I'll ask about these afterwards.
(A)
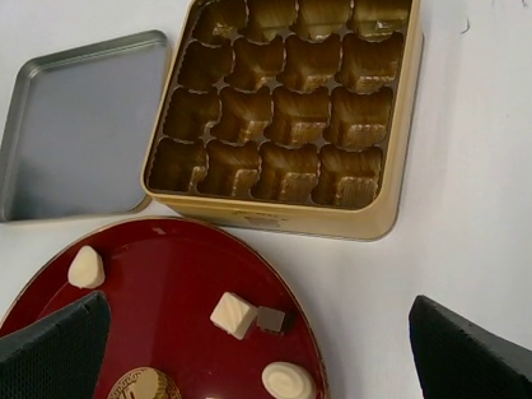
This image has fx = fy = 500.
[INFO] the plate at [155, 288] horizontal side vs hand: Left
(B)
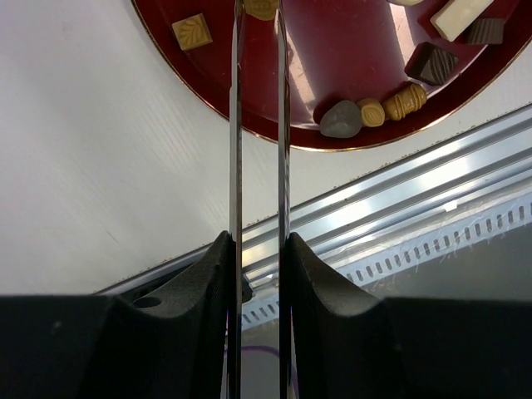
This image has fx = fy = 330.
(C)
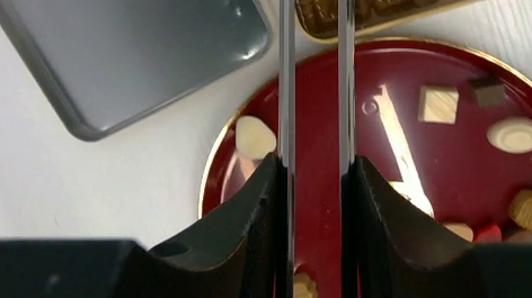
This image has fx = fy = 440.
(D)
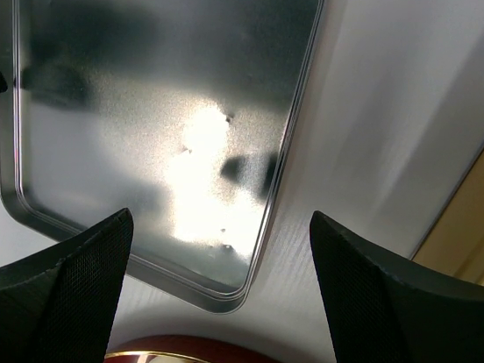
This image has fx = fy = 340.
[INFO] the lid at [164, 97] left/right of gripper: Left
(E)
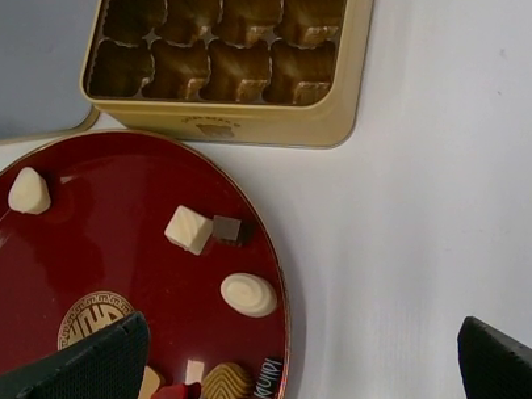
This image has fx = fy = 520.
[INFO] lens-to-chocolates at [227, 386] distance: 31.9 cm
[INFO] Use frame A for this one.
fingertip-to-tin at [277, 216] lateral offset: Right 0.9 cm
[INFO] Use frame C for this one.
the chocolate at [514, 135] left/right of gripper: Right
